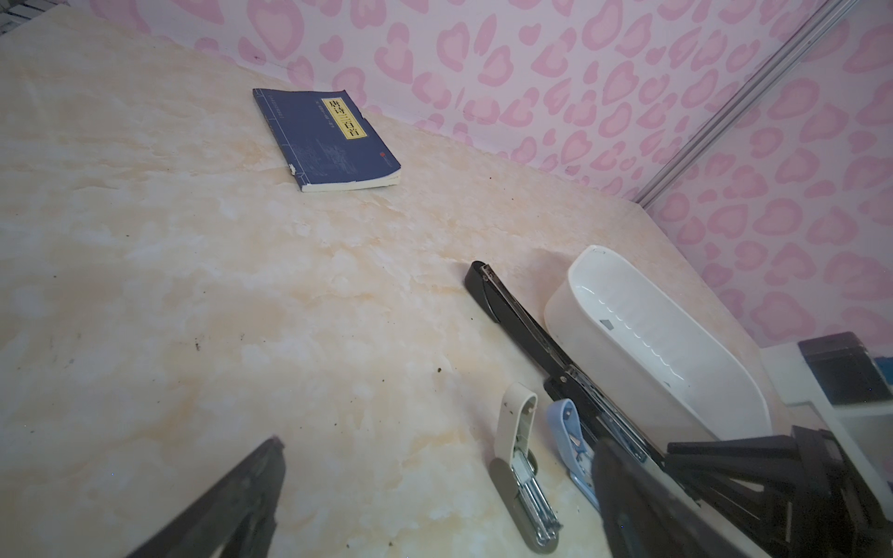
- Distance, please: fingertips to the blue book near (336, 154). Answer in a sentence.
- The gap from the gripper tips to the blue book near (336, 154) is around 37.9 centimetres.
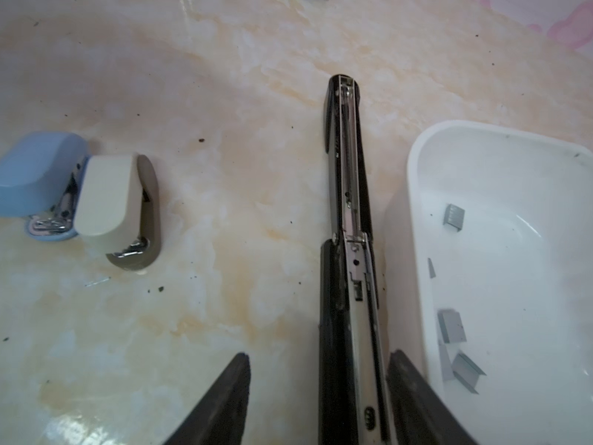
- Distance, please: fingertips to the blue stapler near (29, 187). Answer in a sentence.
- The gap from the gripper tips to the blue stapler near (29, 187) is around 16.2 centimetres.
